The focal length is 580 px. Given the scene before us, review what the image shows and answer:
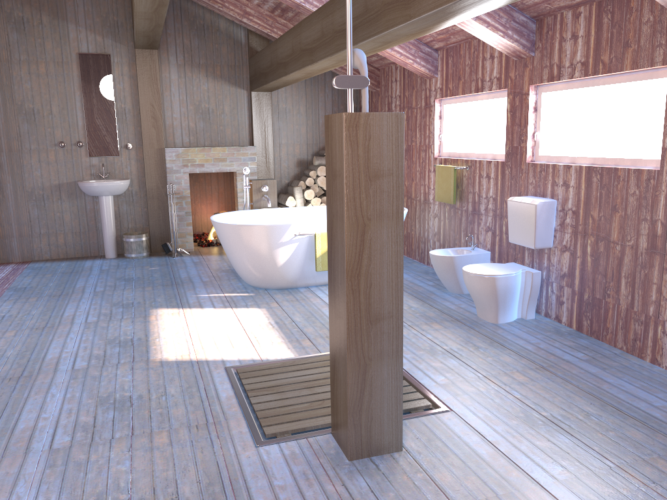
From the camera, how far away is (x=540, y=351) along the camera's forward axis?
374 centimetres

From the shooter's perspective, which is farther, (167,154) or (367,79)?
(167,154)

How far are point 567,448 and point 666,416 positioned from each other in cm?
65

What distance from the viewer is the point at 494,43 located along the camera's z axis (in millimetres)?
4399

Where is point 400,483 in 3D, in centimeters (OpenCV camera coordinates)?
(27, 95, 234)

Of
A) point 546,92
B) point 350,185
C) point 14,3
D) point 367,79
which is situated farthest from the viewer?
point 14,3

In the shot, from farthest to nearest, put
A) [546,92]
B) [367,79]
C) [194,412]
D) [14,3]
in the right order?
[14,3] → [546,92] → [194,412] → [367,79]

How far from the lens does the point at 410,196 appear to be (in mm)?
6585

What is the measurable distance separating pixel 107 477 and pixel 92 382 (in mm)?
1086

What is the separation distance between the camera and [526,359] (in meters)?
3.60

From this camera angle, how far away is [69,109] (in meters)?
6.80

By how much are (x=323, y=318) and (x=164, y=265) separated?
2.74m

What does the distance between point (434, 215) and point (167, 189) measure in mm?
3367

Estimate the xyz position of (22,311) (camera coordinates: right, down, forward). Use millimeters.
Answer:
(-2613, 517, 4852)

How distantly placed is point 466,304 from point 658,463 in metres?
2.42

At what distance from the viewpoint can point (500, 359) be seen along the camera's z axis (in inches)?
143

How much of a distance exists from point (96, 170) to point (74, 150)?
1.10 feet

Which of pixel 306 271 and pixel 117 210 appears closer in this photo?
pixel 306 271

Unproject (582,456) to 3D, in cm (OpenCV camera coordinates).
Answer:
(109, 90, 252)

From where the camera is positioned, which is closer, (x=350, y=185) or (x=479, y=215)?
(x=350, y=185)

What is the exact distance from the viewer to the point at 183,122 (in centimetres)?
724

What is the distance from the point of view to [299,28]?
5045 mm

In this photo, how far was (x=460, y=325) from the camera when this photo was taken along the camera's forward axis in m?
4.27
